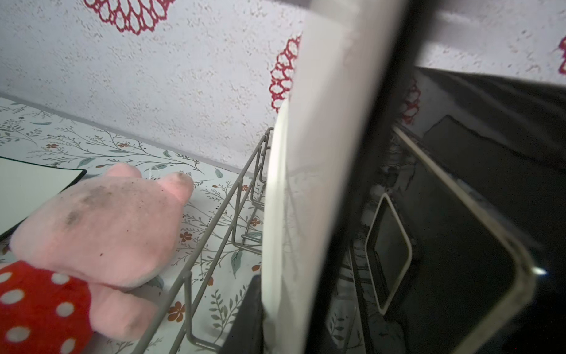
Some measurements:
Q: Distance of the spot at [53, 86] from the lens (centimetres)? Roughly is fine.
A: The depth of the spot at [53, 86] is 43 cm.
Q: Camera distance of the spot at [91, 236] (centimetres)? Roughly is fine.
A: The spot at [91, 236] appears at a camera distance of 14 cm.
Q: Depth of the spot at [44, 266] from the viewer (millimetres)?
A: The distance from the camera to the spot at [44, 266] is 129 mm.
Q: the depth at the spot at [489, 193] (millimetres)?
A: Measured from the camera, the spot at [489, 193] is 77 mm away.
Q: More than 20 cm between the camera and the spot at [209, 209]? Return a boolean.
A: True
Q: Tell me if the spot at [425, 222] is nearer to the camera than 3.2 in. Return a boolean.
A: False
